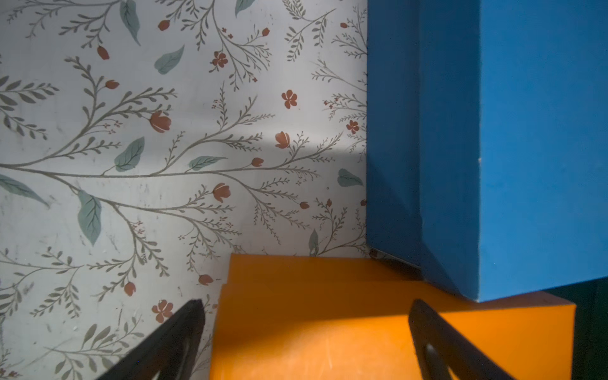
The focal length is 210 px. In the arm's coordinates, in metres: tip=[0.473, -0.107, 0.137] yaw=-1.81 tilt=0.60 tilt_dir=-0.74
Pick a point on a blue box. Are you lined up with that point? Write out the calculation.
Blue box: at (526, 132)
Spot straight below the gripper: (266, 251)
Offset right in the picture ≈ 0.150 m
Offset up in the picture ≈ 0.087 m
Picture right, in the arm's axes = (cos(yaw), sin(yaw)) = (cos(-1.81), sin(-1.81)) = (-0.237, -0.972)
Picture up, in the arm's axes = (-sin(yaw), cos(yaw)) = (0.972, -0.237)
Move = offset right × picture right + offset up × picture up = 0.150 × (-0.237, -0.972) + 0.087 × (0.972, -0.237) = (0.049, -0.166) m
Goal = tip + move = (0.473, -0.107) + (0.049, -0.166) = (0.522, -0.273) m
Distance to move = √(0.049² + (-0.166)²) = 0.173 m
Lined up (within 0.02 m)? 0.173 ≥ 0.02, so no
